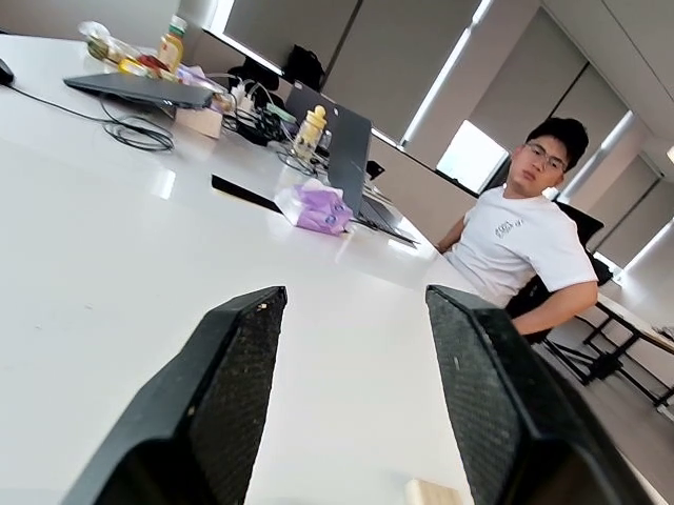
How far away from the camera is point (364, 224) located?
2.786 feet

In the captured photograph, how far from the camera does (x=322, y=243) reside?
577 millimetres

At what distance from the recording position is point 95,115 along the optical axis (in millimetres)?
524

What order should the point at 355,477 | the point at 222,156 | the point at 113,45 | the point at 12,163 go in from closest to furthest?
the point at 355,477, the point at 12,163, the point at 222,156, the point at 113,45

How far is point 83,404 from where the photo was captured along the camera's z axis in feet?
0.58

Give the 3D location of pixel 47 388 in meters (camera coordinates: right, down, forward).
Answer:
(-0.165, 0.063, 0.174)

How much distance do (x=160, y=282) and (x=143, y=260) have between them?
3.4 cm

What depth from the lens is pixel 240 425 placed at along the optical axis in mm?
69

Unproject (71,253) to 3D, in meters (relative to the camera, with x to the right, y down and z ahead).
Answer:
(-0.227, -0.016, 0.261)

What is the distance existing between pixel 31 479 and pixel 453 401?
189 mm

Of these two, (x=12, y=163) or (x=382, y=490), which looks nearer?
(x=382, y=490)

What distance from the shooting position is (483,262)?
1181 millimetres

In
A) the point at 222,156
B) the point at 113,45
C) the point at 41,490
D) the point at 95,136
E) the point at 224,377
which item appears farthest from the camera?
the point at 113,45

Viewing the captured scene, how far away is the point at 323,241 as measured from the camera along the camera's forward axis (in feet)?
1.94

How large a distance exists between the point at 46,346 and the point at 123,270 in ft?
0.31

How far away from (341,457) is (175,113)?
0.81m

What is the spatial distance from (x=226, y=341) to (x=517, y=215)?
1236 millimetres

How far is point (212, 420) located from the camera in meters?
0.06

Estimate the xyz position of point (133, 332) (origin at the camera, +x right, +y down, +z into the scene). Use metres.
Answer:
(-0.155, 0.043, 0.230)

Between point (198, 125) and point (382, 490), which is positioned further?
point (198, 125)

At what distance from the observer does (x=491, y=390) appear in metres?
0.06

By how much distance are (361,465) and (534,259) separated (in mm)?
1030

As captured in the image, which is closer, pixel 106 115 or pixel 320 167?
pixel 106 115
